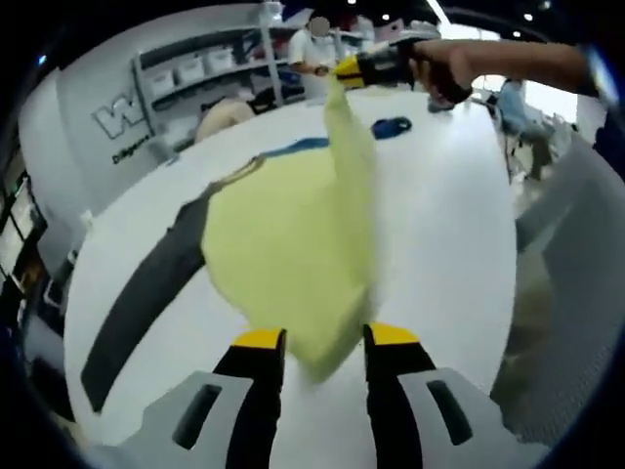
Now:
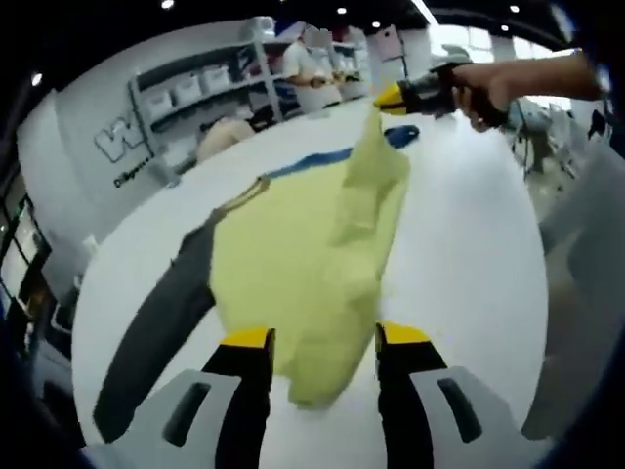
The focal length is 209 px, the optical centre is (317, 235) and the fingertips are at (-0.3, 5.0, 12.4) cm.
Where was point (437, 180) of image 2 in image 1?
[426, 171]
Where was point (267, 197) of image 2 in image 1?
[259, 175]
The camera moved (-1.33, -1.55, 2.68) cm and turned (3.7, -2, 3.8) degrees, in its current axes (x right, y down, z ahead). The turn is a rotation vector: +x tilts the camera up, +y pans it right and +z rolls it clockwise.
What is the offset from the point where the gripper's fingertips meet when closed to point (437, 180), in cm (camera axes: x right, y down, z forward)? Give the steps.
In image 1: (426, 171)
Lens distortion: too large to triangulate
Estimated depth ~ 26.7 cm
Right of the camera ~ 18.0 cm
Down from the camera ~ -8.3 cm
Offset = (right, down, depth) - fingertips = (18.0, -8.3, 26.7) - (-0.3, 5.0, 12.4) = (18.3, -13.3, 14.3) cm
Between the fingers? no
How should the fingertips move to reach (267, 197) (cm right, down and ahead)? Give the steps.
In image 1: (259, 175)
Lens distortion: small
With the camera's turn undone = (259, 175) rotated by (-3.7, 2, -3.8) degrees = (264, 193)
Parallax in y = 193 - 197 = -4 px, too small to triangulate
Estimated depth ~ 32.8 cm
Right of the camera ~ -8.2 cm
Down from the camera ~ -6.1 cm
Offset = (right, down, depth) - fingertips = (-8.2, -6.1, 32.8) - (-0.3, 5.0, 12.4) = (-7.9, -11.1, 20.4) cm
Between the fingers? no
